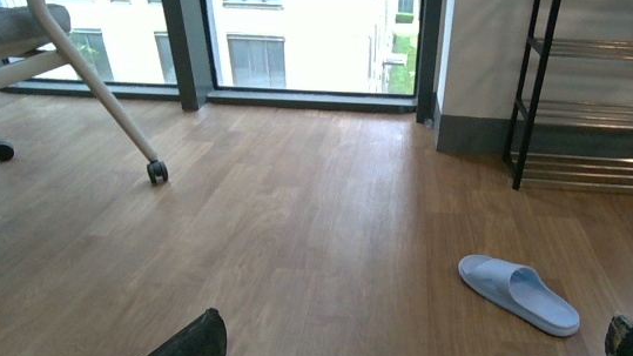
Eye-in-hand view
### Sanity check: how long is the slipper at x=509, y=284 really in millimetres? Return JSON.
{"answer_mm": 230}

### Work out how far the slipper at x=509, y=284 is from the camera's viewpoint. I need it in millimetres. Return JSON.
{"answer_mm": 797}

